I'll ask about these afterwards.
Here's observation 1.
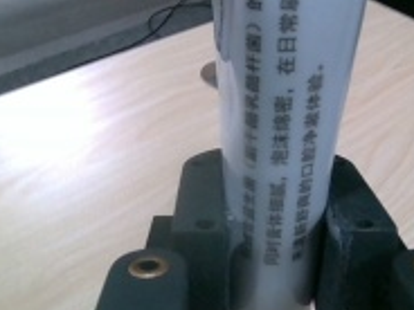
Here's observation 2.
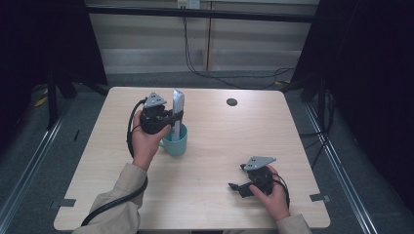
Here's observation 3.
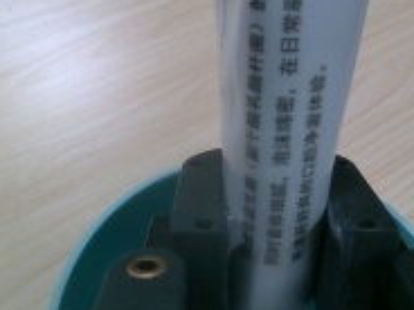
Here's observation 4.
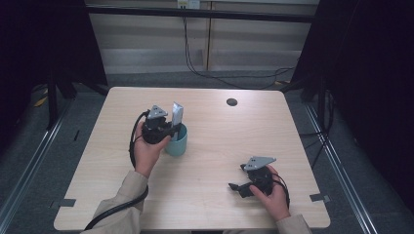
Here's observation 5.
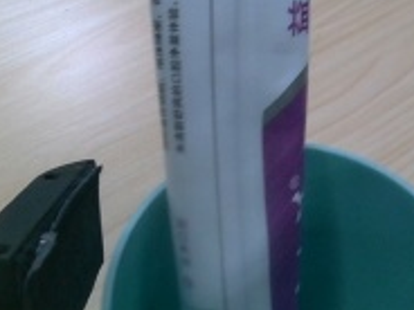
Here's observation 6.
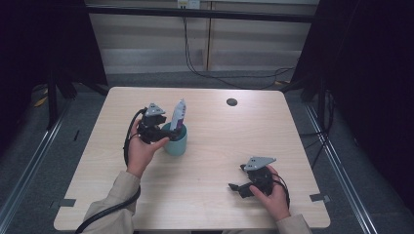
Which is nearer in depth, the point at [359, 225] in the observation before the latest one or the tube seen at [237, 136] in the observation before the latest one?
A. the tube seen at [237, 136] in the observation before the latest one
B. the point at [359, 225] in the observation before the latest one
A. the tube seen at [237, 136] in the observation before the latest one
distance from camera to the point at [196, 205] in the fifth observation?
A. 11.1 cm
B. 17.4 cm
A. 11.1 cm
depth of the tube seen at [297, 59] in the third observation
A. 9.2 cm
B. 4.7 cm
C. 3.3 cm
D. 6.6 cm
D. 6.6 cm
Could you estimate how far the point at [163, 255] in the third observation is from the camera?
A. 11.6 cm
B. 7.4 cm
B. 7.4 cm
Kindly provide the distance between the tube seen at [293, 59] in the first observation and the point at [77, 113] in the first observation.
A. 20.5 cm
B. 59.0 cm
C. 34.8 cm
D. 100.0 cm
C. 34.8 cm
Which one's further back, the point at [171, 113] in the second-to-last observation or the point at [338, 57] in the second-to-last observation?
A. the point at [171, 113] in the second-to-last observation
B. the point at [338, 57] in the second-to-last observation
B. the point at [338, 57] in the second-to-last observation
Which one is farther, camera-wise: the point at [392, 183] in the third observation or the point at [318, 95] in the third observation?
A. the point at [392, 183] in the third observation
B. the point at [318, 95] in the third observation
A. the point at [392, 183] in the third observation
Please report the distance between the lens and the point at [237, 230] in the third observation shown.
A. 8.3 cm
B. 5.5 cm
A. 8.3 cm
